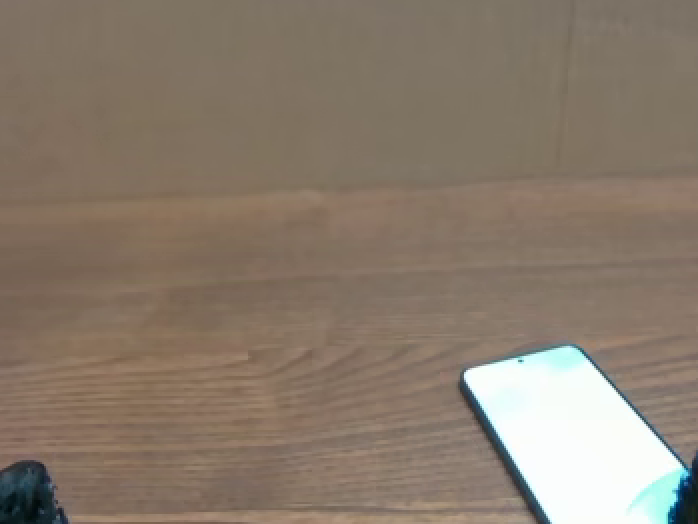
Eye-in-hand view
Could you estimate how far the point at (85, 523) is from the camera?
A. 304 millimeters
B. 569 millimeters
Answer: A
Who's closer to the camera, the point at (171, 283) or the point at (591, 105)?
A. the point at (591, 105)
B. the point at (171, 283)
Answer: B
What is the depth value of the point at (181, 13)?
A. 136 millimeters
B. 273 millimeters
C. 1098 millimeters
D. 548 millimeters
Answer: D
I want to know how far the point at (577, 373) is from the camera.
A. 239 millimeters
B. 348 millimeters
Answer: B
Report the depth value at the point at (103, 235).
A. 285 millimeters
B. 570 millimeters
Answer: B
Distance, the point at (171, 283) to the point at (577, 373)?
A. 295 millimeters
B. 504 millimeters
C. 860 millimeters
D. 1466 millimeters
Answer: A
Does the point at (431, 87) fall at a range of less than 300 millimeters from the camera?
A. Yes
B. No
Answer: B
